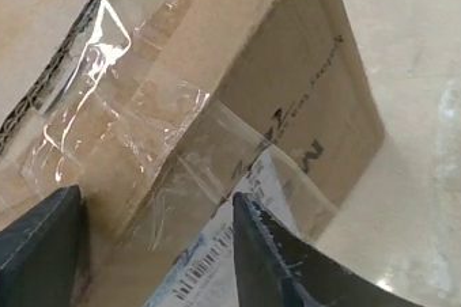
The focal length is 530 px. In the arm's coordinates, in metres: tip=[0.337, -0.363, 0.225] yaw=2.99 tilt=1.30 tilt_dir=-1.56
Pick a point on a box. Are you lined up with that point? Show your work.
Box: at (159, 57)
Where the gripper would land if lowered vertically: (156, 203)
Offset right in the image: about 0.006 m
Offset up in the image: about 0.040 m
Image right, in the arm's axes = (cos(yaw), sin(yaw)) = (cos(2.99), sin(2.99)) = (-0.989, 0.151)
Image up, in the arm's axes = (-sin(yaw), cos(yaw)) = (-0.151, -0.989)
Move = offset right * image right + offset up * image up = 0.006 * (-0.989, 0.151) + 0.040 * (-0.151, -0.989) = (-0.012, -0.039) m
Goal = tip + move = (0.337, -0.363) + (-0.012, -0.039) = (0.325, -0.402) m
Length of the move = sqrt((-0.012)^2 + (-0.039)^2) = 0.041 m
Lined up (within 0.02 m)? 0.041 >= 0.02, so no
